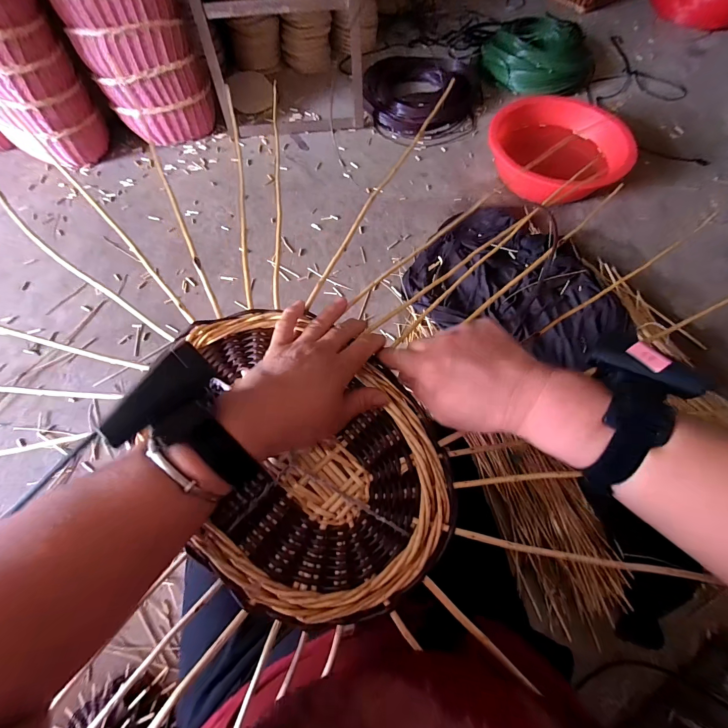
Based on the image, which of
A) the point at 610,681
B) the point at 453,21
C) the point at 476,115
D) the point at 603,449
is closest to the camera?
the point at 603,449

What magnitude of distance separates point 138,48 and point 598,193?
1.793 metres

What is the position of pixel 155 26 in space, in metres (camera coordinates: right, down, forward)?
(-0.727, -1.175, 1.173)

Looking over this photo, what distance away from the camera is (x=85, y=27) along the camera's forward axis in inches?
43.82

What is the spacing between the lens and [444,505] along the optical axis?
29.1 centimetres

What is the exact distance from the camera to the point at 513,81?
1725 millimetres

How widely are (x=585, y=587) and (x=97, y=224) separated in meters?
1.956

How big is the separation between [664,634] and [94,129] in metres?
2.486

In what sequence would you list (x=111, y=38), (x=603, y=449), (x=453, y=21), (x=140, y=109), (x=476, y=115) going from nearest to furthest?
(x=603, y=449) → (x=111, y=38) → (x=140, y=109) → (x=476, y=115) → (x=453, y=21)

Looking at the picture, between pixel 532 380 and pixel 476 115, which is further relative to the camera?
pixel 476 115

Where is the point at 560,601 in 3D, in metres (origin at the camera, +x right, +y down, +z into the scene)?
(0.471, 0.571, 0.809)

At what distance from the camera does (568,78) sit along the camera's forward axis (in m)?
1.697

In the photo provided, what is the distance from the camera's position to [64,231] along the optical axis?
1.304 m

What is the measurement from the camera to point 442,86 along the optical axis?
1574mm

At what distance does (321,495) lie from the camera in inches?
11.48

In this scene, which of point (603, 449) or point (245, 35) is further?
point (245, 35)

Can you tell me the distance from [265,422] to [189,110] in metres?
1.742

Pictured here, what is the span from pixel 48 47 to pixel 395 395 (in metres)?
1.779

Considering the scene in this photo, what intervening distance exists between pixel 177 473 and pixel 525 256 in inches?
51.56

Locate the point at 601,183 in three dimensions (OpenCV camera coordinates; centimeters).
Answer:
(94.2, -71.3, 133.5)

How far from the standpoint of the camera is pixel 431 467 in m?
0.302

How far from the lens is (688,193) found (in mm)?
1374

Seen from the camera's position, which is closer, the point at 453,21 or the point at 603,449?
the point at 603,449
